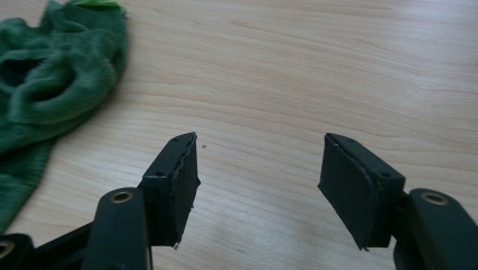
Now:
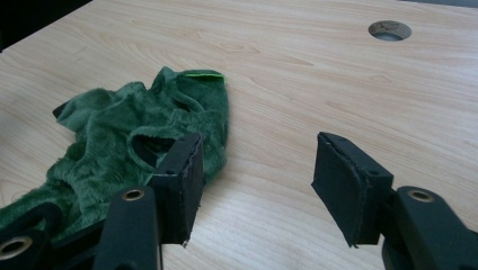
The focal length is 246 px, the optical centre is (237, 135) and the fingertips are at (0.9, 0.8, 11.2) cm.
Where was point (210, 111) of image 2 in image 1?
[96, 31]
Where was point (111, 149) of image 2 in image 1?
out of view
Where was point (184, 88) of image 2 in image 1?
[70, 15]
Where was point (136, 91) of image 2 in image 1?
[14, 26]
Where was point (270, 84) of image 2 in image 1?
[175, 14]
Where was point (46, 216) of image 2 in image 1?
out of view
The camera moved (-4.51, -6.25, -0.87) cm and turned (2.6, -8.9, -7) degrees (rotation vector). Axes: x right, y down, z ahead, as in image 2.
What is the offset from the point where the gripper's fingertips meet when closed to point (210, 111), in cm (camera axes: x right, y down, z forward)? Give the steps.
Same point in image 1: (96, 31)
Lens distortion: small
Corrected for the turn = (96, 31) rotated by (-2.6, 8.9, 7) degrees = (156, 38)
Parallax in y = 38 − 111 = -73 px
Pixels from centre = 38 − 135 = -97 px
Depth = (focal length × move down − pixels from centre × move ahead) ÷ parallax = (246 × (-6.25) − (-97) × (-0.87)) ÷ (-73) = (-1537.5 − 84.39) ÷ (-73) = -1621.89 ÷ (-73) = 22.2 cm
Right of the camera = (x − centre x) × depth ÷ focal length = (210 − 237) × 22.2 ÷ 246 = -2.4 cm
Down from the camera = (y − centre y) × depth ÷ focal length = (111 − 135) × 22.2 ÷ 246 = -2.2 cm
From the fingertips = (right, down, depth) − fingertips = (-2.4, -2.2, 22.2) − (0.9, 0.8, 11.2) = (-3.3, -3.0, 11.0) cm
Between the fingers? no
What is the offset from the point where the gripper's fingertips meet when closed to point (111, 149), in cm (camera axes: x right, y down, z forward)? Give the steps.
Same point in image 1: out of view, so can't triangulate
Depth ≈ 20.6 cm
Right of the camera ≈ -10.7 cm
Down from the camera ≈ 1.1 cm
From the fingertips = (right, down, depth) − fingertips = (-10.7, 1.1, 20.6) − (0.9, 0.8, 11.2) = (-11.6, 0.3, 9.4) cm
Between the fingers? no
